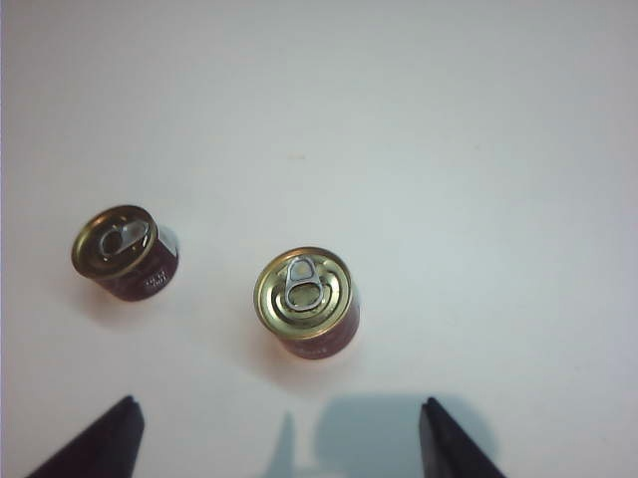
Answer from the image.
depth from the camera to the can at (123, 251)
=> Around 28.3 cm.
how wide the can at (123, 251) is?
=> Around 6.4 cm.
